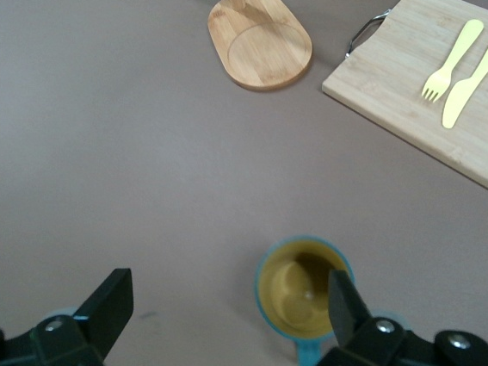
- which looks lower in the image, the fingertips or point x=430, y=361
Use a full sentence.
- Point x=430, y=361 is lower in the image.
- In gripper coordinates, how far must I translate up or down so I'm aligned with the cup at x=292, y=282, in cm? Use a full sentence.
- In the tool frame, the vertical correction needed to align with the cup at x=292, y=282 is 5.9 cm down.
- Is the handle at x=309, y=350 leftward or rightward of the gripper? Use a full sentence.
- To center on the handle at x=309, y=350, the arm must translate right.
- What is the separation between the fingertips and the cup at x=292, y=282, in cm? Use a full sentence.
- From the end effector fingertips to the cup at x=292, y=282 it is 15.6 cm.
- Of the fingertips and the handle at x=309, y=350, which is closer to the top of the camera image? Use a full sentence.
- The fingertips are nearer the top of the camera image than the handle at x=309, y=350.
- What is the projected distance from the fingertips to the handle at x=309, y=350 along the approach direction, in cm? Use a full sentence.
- Along the gripper's pointing direction, the handle at x=309, y=350 lies ahead of the fingertips by 8.8 cm.
